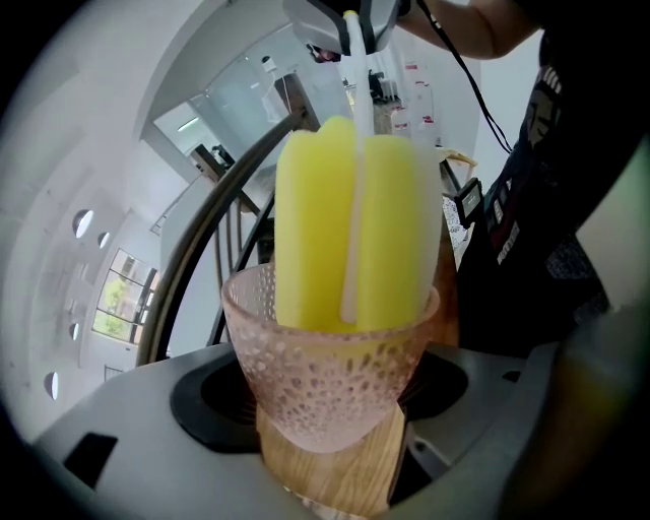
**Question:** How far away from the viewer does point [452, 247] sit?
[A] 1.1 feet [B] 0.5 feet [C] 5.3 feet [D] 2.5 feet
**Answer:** [A]

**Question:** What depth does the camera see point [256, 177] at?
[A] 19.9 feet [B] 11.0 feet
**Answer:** [B]

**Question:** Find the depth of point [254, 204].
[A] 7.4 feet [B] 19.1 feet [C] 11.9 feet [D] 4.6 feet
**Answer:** [A]

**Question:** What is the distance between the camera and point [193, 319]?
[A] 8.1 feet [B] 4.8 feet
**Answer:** [B]

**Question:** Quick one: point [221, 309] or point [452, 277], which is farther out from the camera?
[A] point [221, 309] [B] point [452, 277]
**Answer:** [A]

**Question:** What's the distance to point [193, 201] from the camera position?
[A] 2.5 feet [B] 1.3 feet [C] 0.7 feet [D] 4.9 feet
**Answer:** [D]

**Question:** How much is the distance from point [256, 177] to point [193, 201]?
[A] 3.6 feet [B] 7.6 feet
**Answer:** [B]

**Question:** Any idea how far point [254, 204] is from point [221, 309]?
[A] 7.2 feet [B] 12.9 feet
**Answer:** [A]

